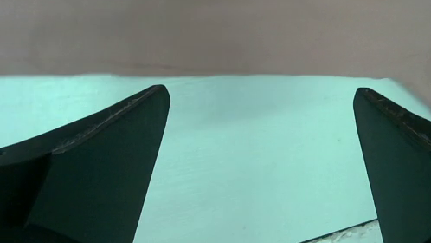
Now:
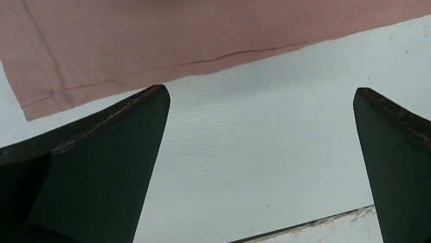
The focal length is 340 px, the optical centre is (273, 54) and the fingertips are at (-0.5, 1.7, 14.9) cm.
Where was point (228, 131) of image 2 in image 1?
[203, 150]
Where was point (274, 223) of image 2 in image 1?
out of view
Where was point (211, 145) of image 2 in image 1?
[188, 163]
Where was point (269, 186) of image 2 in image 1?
[245, 206]
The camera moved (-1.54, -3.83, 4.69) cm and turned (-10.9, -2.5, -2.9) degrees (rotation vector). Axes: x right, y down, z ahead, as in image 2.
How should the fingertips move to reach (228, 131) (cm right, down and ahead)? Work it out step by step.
Match in image 1: (203, 150)
Lens distortion: small
Without the rotation = (203, 150) rotated by (10.9, 2.5, 2.9) degrees = (217, 79)
Parallax in y = 79 - 131 = -52 px
Pixels from centre = 79 - 54 = 25 px
Depth = (focal length · move down - pixels from centre · move ahead) / parallax = (340 · (-3.83) - 25 · 4.69) / (-52) = (-1302.2 - 117.25) / (-52) = -1419.45 / (-52) = 27.3 cm
Right of the camera = (x - centre x) · depth / focal length = (228 - 273) · 27.3 / 340 = -3.6 cm
Down from the camera = (y - centre y) · depth / focal length = (131 - 54) · 27.3 / 340 = 6.2 cm
Offset = (right, down, depth) - fingertips = (-3.6, 6.2, 27.3) - (-0.5, 1.7, 14.9) = (-3.1, 4.5, 12.4) cm
Between the fingers? no
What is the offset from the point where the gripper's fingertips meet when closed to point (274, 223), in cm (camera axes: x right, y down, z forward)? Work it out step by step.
Match in image 1: out of view, so can't triangulate
Estimated depth ≈ 34.3 cm
Right of the camera = (x - centre x) · depth / focal length = (274 - 273) · 34.3 / 340 = 0.1 cm
Down from the camera = (y - centre y) · depth / focal length = (223 - 54) · 34.3 / 340 = 17.0 cm
Offset = (right, down, depth) - fingertips = (0.1, 17.0, 34.3) - (-0.5, 1.7, 14.9) = (0.6, 15.3, 19.4) cm
Between the fingers? no
